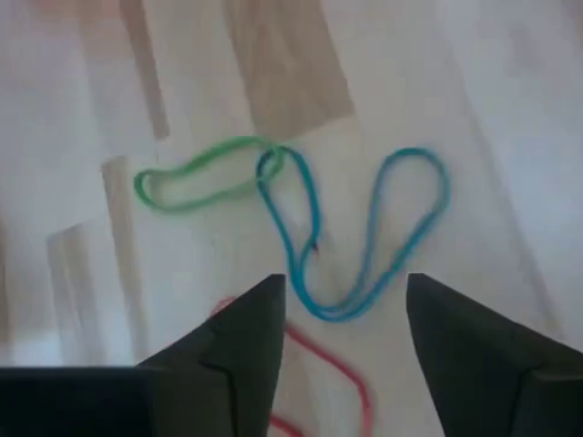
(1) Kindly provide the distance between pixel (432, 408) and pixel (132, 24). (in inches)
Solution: 9.3
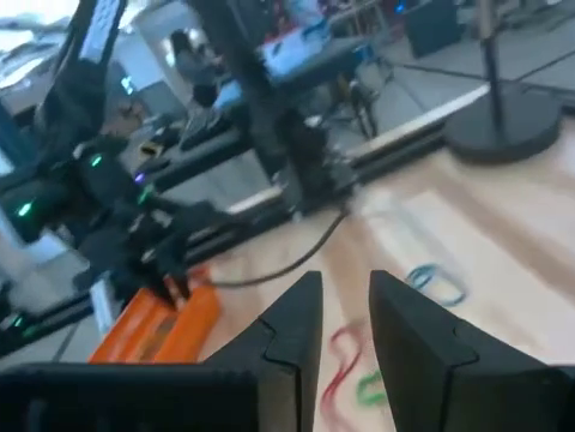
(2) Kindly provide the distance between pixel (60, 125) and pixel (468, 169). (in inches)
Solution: 19.8
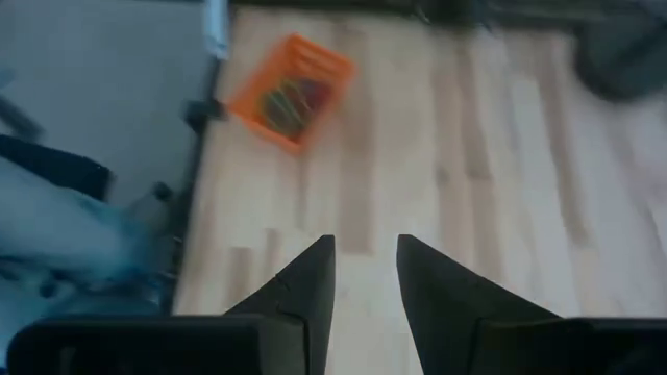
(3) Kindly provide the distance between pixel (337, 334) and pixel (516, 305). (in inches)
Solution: 14.1
